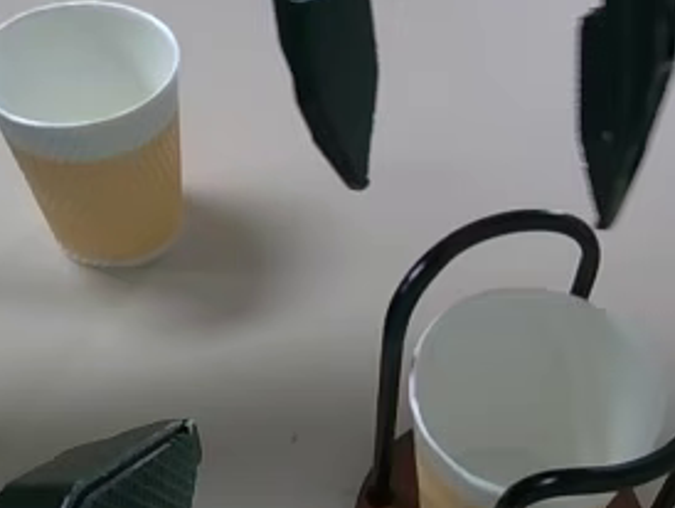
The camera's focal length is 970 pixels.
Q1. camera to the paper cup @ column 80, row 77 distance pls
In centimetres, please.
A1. It's about 37.9 centimetres away.

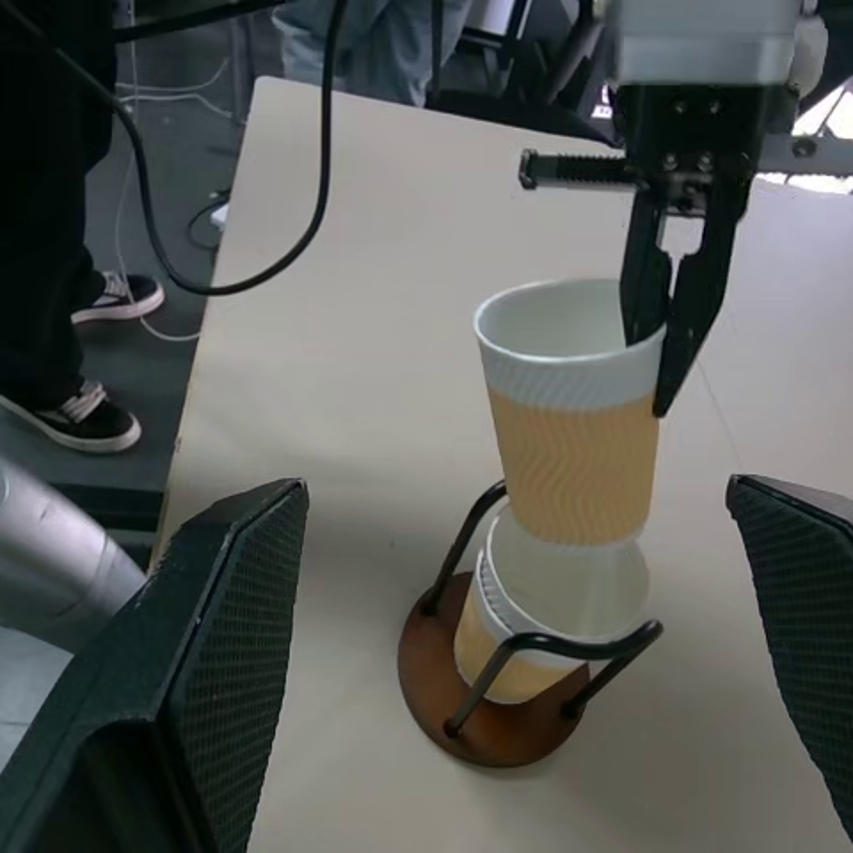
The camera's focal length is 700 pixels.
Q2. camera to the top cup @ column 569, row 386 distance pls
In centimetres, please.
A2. It's about 21.9 centimetres away.

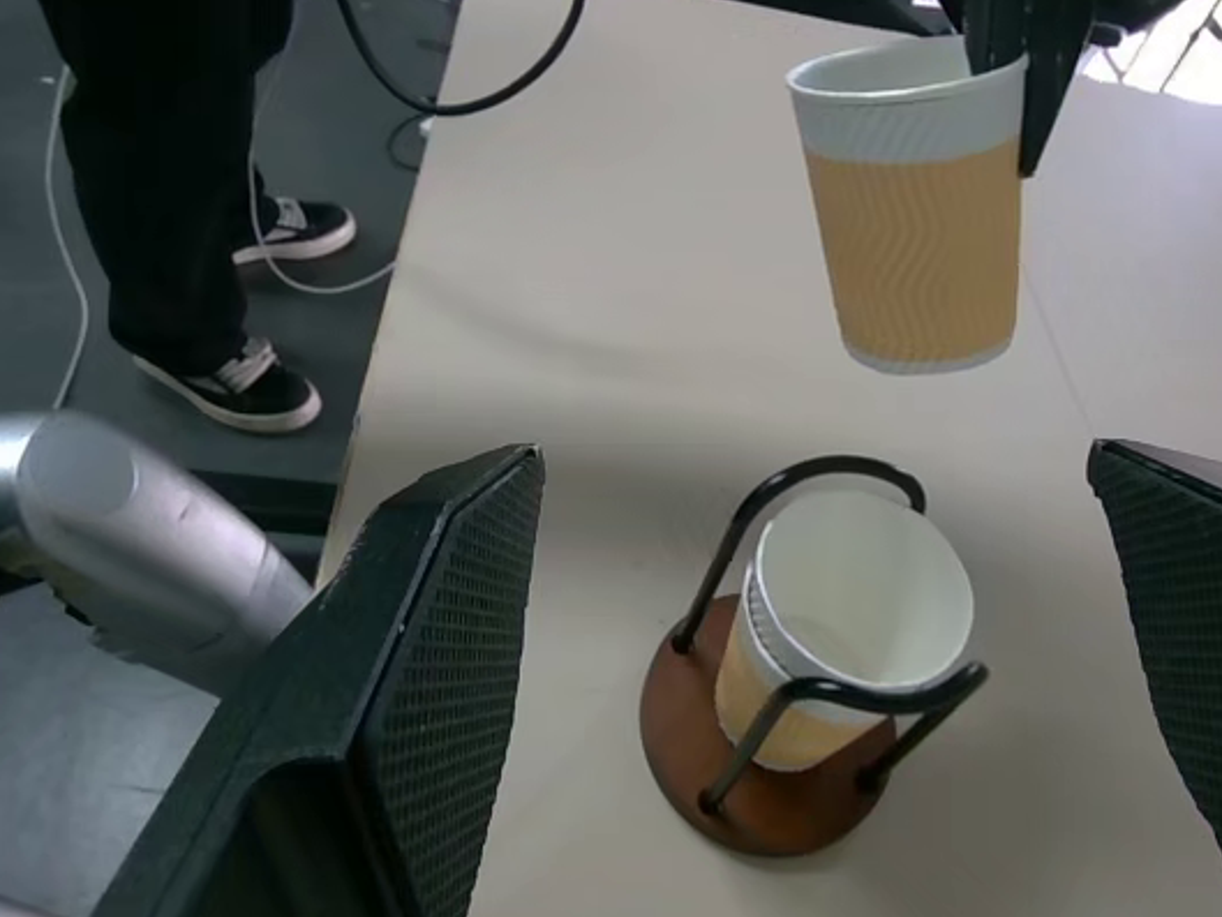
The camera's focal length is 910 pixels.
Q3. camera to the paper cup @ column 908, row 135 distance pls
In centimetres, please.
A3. It's about 23.1 centimetres away.

